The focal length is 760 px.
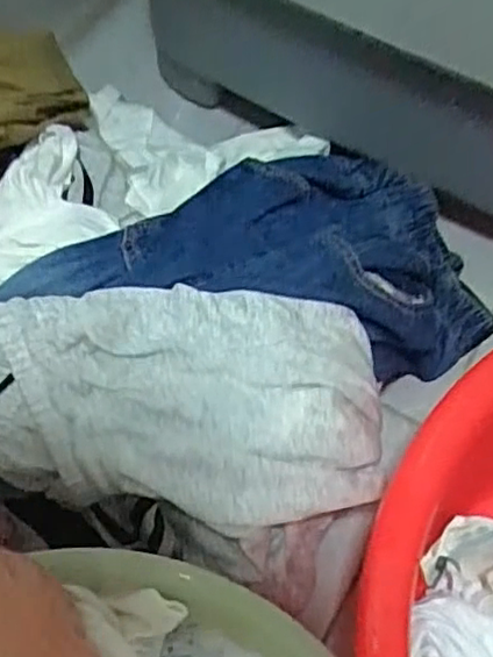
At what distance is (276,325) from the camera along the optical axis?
53.6 cm

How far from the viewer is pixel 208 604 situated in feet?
1.439

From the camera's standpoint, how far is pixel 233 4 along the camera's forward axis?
0.632 m

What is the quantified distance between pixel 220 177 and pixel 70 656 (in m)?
0.401

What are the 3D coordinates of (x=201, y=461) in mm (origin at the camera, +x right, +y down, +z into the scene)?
(-29, 85, 479)

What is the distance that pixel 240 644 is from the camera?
1.444 ft

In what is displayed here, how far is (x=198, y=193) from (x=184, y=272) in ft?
0.340

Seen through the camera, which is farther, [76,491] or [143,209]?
[143,209]

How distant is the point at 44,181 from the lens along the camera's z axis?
572mm

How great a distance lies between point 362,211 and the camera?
622 mm

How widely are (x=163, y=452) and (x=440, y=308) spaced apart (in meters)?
0.291

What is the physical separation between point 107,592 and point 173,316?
191 millimetres

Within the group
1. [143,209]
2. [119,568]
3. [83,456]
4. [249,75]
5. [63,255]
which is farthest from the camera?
[249,75]

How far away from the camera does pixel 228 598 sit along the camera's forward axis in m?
0.439

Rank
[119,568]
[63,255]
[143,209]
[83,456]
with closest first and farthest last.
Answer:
[119,568] < [83,456] < [63,255] < [143,209]

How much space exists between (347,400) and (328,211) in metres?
0.173

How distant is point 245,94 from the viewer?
71.7 centimetres

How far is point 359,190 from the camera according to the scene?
65.6 centimetres

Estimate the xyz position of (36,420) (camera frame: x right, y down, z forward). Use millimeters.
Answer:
(-140, 61, 492)

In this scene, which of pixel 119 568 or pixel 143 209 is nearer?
pixel 119 568

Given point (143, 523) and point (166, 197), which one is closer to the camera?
point (143, 523)

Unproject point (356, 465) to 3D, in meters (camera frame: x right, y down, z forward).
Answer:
(0.074, 0.094, 0.517)

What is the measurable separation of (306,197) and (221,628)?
1.134ft
